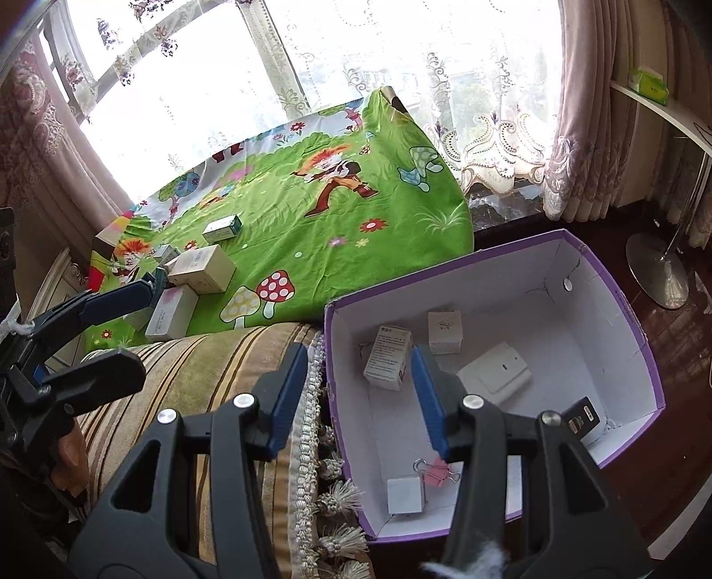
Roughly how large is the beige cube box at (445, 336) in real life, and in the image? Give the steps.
True size ≈ 5.2 cm
Opposite edges: (445, 311), (445, 354)
Size in the image = 354 - 311 = 43 px
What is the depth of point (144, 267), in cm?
52.9
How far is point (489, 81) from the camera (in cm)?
64.4
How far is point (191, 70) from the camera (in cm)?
50.5
